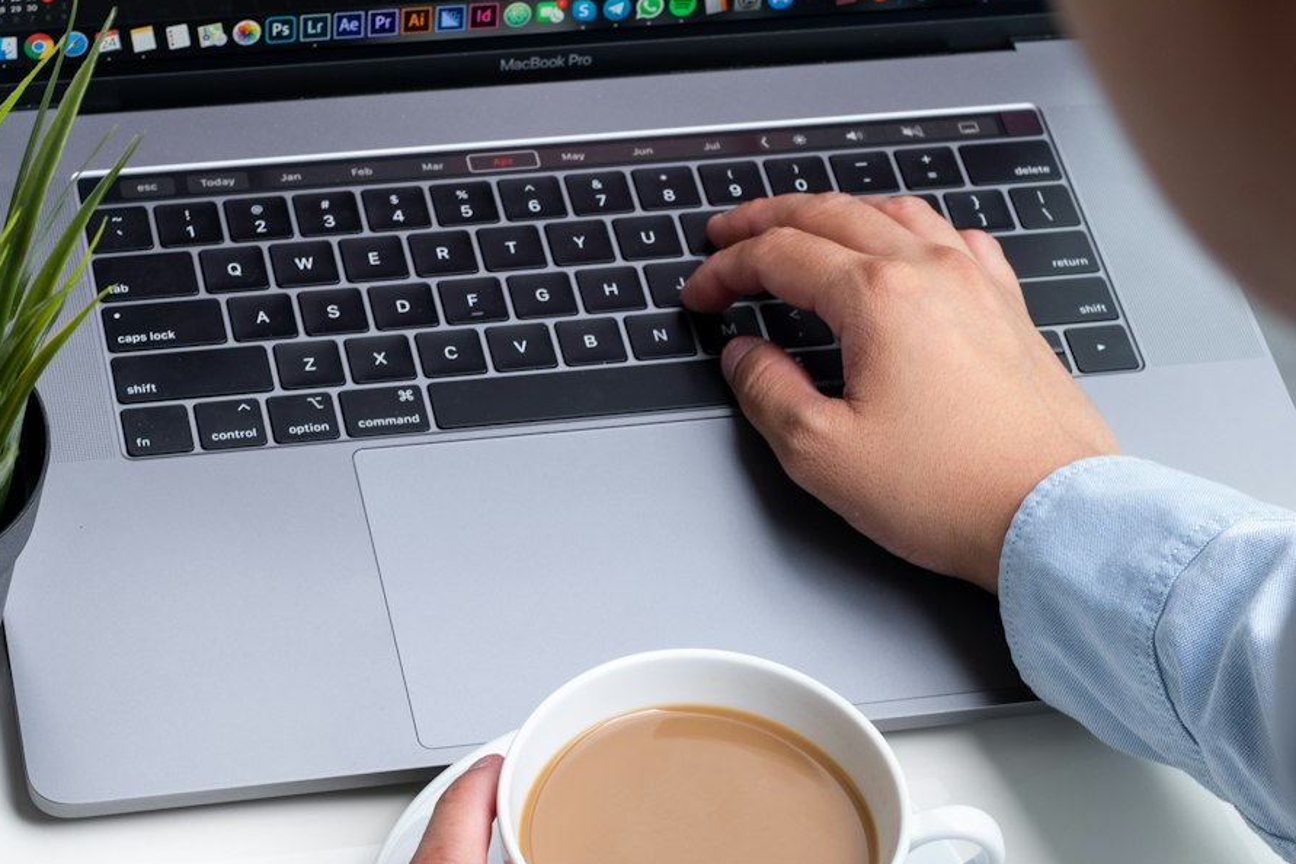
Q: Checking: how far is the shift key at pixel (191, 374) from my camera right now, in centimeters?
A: 75.3 centimeters
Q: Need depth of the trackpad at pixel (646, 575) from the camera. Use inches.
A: 28.7 inches
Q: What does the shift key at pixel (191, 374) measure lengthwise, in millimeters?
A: 41 millimeters
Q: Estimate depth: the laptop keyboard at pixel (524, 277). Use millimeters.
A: 785 millimeters
